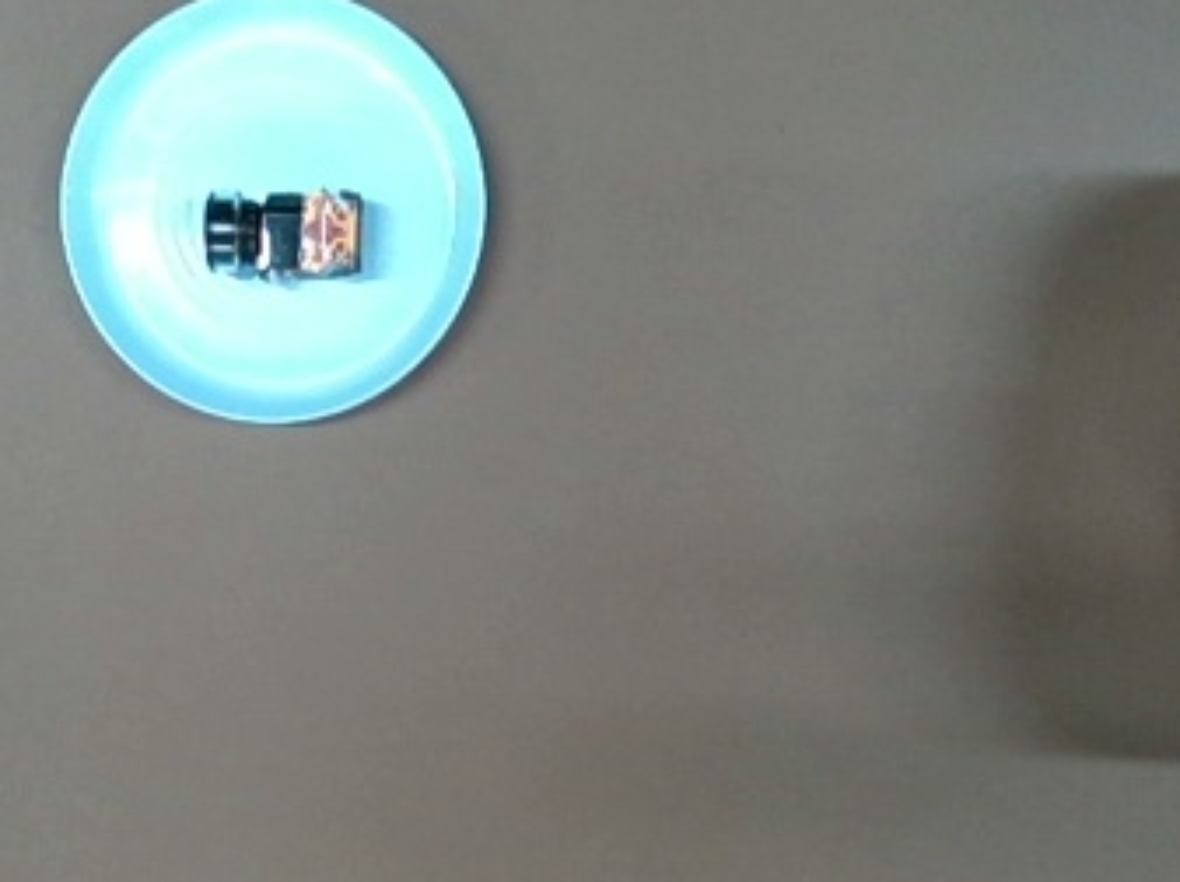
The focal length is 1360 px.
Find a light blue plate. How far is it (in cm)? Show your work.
Pixel: (257, 89)
Opposite edges: (121, 53), (423, 355)
Apparent size = √((423 − 121)² + (355 − 53)²) = 427 px
True size ≈ 18.4 cm
Distance from the camera = focal length × true size ÷ apparent size = 1360 × 18.4 ÷ 427 = 58.6 cm
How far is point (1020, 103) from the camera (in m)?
0.578
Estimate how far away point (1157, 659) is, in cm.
60.5
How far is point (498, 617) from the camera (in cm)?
62.1
